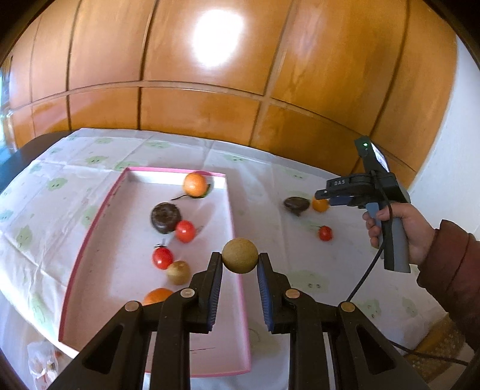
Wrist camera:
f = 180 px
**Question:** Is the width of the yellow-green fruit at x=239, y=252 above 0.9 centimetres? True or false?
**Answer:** true

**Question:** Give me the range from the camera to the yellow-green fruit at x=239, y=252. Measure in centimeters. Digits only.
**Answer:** 10.8

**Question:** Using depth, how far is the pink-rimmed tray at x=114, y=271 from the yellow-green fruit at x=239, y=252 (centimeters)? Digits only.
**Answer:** 17.0

